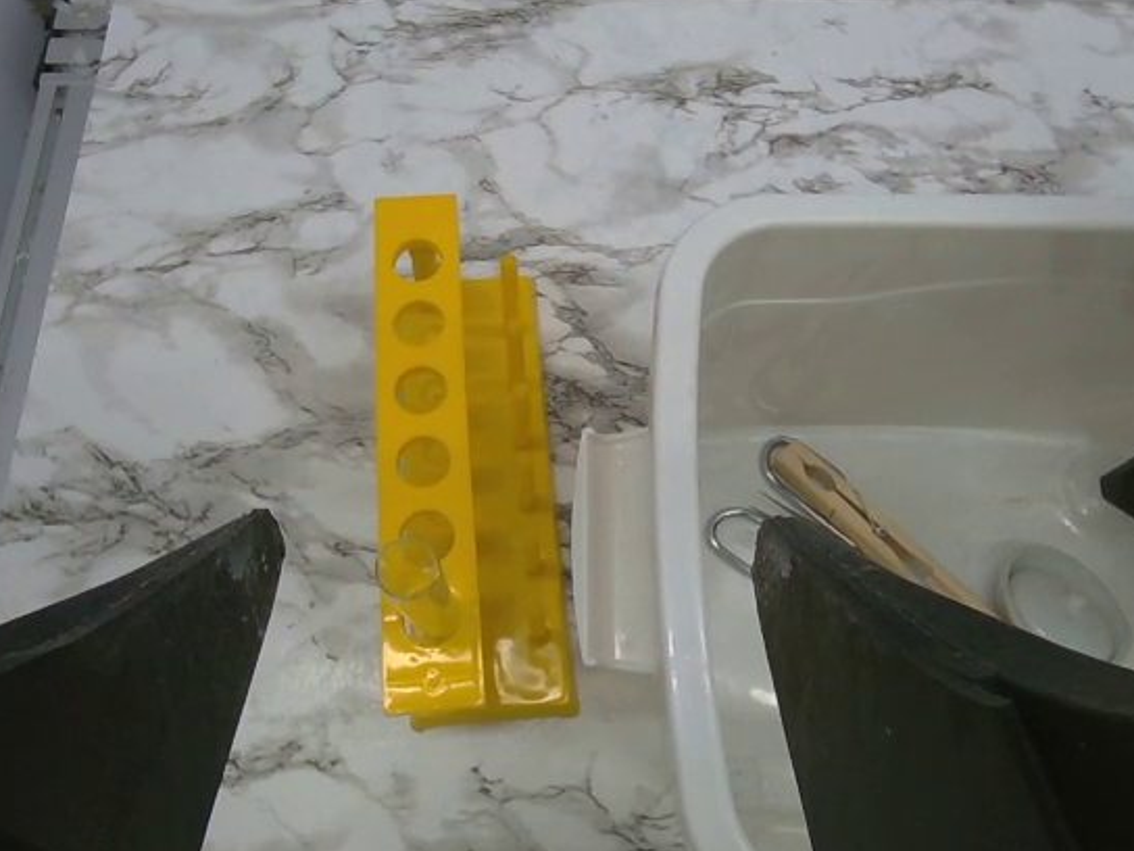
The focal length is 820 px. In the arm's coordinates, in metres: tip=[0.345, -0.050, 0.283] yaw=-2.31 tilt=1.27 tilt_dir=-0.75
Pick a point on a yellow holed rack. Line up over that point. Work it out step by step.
Yellow holed rack: at (476, 635)
Where the gripper would land: (520, 684)
Offset right in the image ≈ -0.017 m
Offset up in the image ≈ 0.010 m
Image right, in the arm's axes = (cos(yaw), sin(yaw)) = (cos(-2.31), sin(-2.31)) = (-0.674, -0.739)
Image up, in the arm's axes = (-sin(yaw), cos(yaw)) = (0.739, -0.674)
Move = offset right × image right + offset up × image up = -0.017 × (-0.674, -0.739) + 0.010 × (0.739, -0.674) = (0.019, 0.006) m
Target = tip + move = (0.345, -0.050) + (0.019, 0.006) = (0.364, -0.044) m
Distance to move = √(0.019² + 0.006²) = 0.01992 m
Lined up to begin with (within 0.02 m)? 0.01992 < 0.02, so yes
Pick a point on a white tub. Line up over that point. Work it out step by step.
White tub: at (968, 351)
Where the gripper would land: (520, 684)
Offset right in the image ≈ 0.197 m
Offset up in the image ≈ 0.134 m
Image right, in the arm's axes = (cos(yaw), sin(yaw)) = (cos(-2.31), sin(-2.31)) = (-0.674, -0.739)
Image up, in the arm's axes = (-sin(yaw), cos(yaw)) = (0.739, -0.674)
Move = offset right × image right + offset up × image up = 0.197 × (-0.674, -0.739) + 0.134 × (0.739, -0.674) = (-0.034, -0.236) m
Target = tip + move = (0.345, -0.050) + (-0.034, -0.236) = (0.311, -0.286) m
Distance to move = √((-0.034)² + (-0.236)²) = 0.238 m
Lined up to begin with (within 0.02 m)? 0.238 ≥ 0.02, so no
